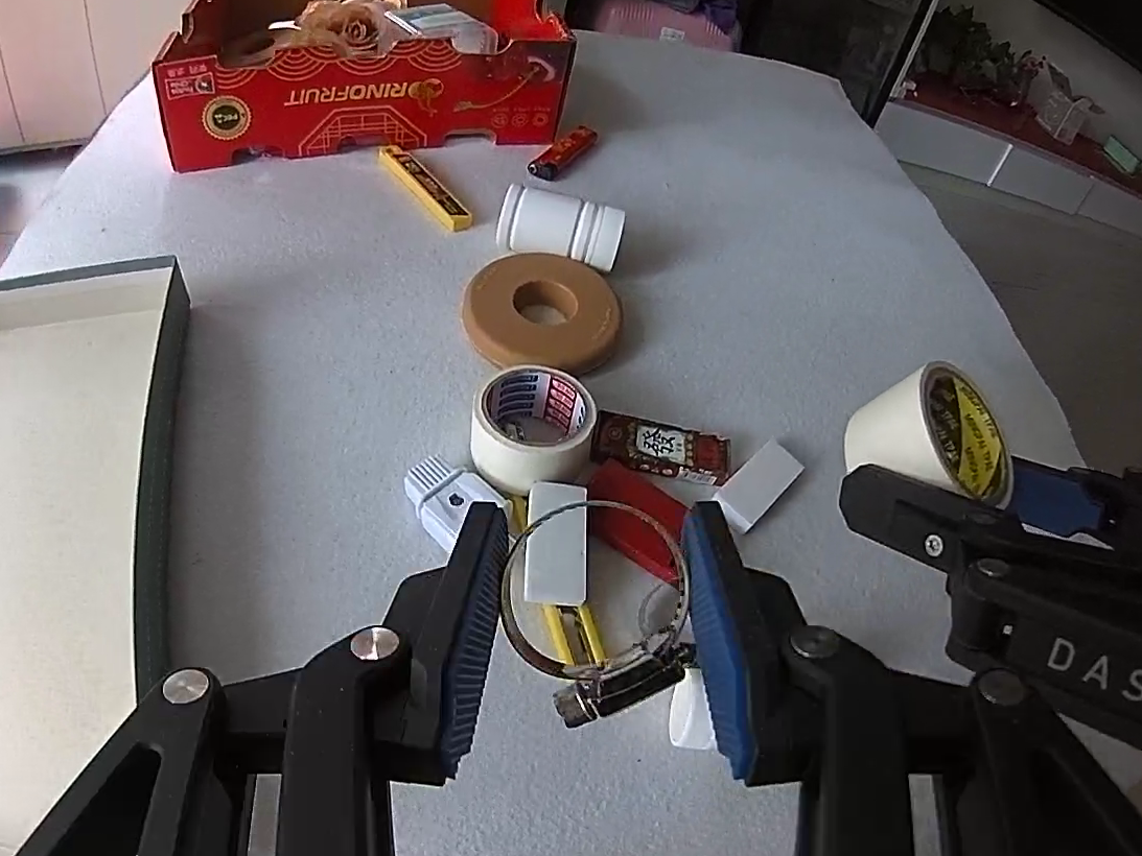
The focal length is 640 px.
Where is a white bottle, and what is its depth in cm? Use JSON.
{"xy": [541, 220], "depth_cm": 35.0}
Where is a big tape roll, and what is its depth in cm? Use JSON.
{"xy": [930, 428], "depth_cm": 14.6}
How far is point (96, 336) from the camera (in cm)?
26.9
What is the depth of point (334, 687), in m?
0.068
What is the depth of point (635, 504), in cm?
27.1
